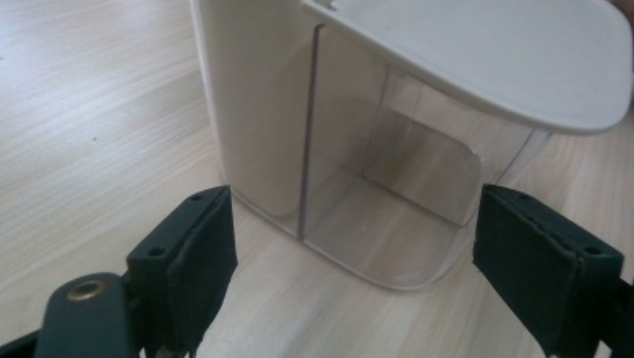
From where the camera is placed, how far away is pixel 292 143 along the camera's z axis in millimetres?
155

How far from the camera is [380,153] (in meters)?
0.252

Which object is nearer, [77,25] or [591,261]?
[591,261]

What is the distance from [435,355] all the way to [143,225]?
16.2 centimetres

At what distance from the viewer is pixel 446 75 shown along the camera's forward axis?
9.6cm

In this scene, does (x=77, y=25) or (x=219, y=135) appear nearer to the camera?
(x=219, y=135)

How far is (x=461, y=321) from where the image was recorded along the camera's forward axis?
0.559 ft

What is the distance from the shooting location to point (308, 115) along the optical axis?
0.140 meters

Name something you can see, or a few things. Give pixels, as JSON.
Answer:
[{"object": "lid", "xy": [482, 57]}]

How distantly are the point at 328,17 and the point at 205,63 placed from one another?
78 millimetres

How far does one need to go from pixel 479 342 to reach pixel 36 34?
0.418 m

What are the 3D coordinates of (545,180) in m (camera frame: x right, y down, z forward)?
(0.166, 0.001, 0.251)

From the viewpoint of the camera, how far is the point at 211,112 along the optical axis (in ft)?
0.592

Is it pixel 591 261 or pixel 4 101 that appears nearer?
pixel 591 261

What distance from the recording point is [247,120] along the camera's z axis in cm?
16.0

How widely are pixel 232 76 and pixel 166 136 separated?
0.386 ft

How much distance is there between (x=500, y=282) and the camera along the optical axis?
8.7cm

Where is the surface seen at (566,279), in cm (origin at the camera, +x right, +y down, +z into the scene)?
(4.8, 1.9, 6.6)
